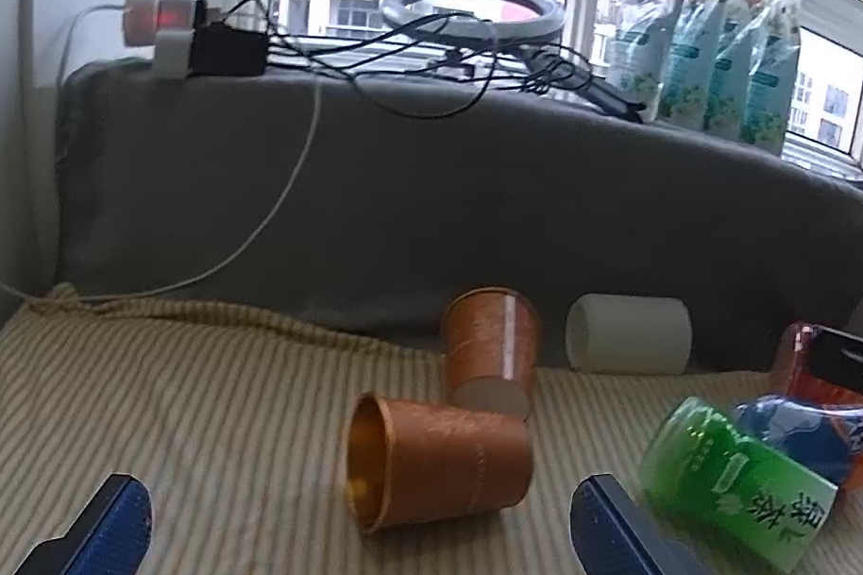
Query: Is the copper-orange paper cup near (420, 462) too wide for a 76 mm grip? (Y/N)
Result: N
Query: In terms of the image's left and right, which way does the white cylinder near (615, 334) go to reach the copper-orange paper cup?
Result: left
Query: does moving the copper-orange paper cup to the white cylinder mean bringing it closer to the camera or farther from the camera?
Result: farther
